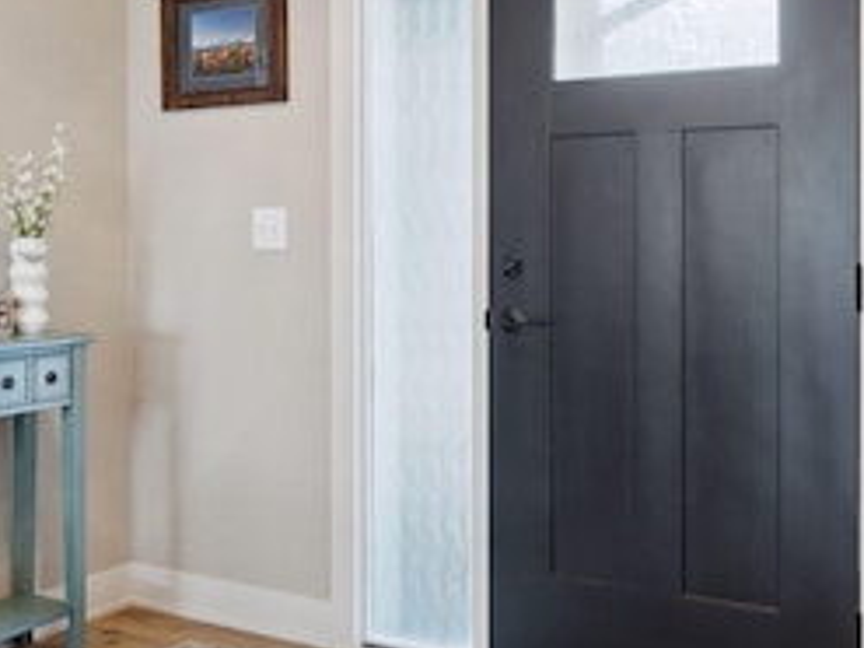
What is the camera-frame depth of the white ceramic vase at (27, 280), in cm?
333.0
